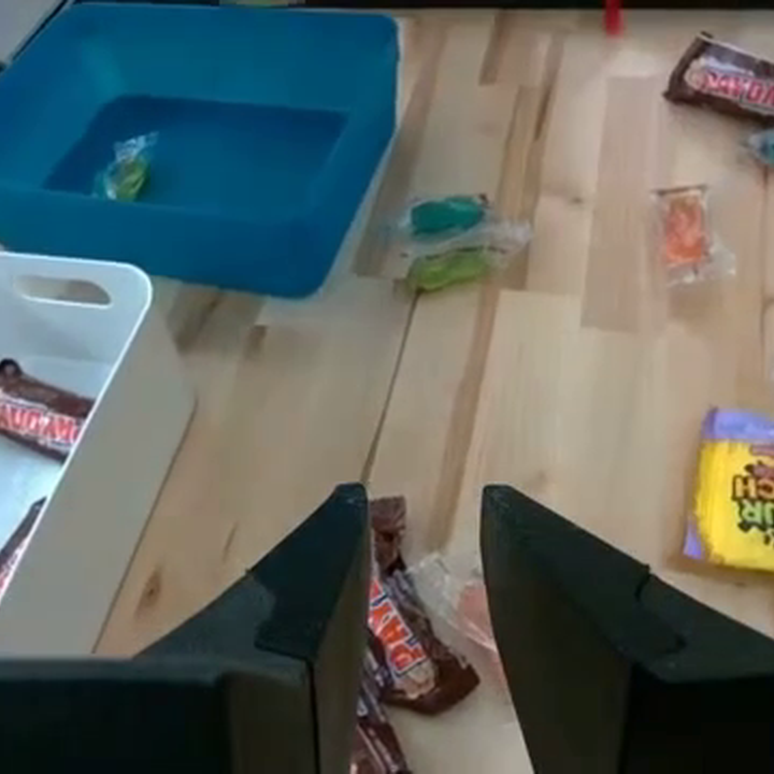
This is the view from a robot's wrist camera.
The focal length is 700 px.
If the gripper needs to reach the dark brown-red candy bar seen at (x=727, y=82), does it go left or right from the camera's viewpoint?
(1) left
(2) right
2
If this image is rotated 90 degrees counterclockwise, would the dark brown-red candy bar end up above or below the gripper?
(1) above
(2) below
1
